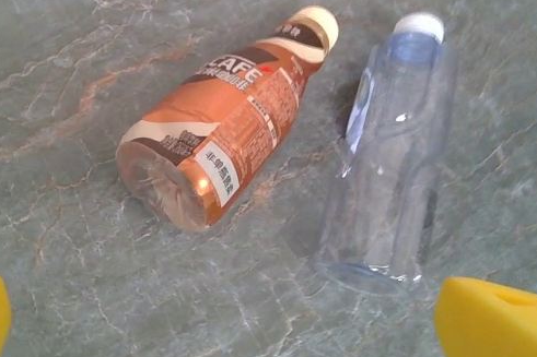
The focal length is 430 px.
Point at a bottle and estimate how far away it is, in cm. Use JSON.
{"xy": [193, 153], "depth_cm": 18.0}
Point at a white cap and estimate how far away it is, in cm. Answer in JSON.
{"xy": [419, 22], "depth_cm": 28.0}
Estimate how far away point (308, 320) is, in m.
0.24
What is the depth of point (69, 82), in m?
0.24
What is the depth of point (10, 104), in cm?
22.8
